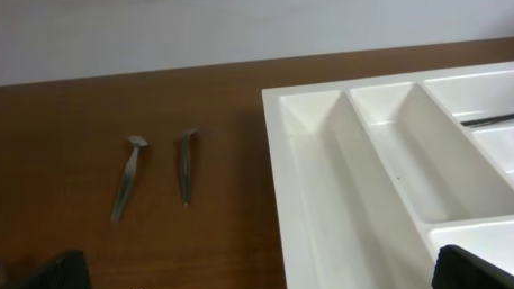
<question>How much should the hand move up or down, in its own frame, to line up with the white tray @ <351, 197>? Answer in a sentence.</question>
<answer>The gripper should go 5.1 inches down.</answer>
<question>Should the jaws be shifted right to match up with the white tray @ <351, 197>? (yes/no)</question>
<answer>Yes</answer>
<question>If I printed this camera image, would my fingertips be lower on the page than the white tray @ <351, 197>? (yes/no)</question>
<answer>Yes.</answer>
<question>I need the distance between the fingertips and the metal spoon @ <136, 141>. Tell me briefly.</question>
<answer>approx 14.7 inches</answer>
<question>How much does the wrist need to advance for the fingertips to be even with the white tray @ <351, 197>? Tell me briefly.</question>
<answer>Around 8.5 inches forward.</answer>
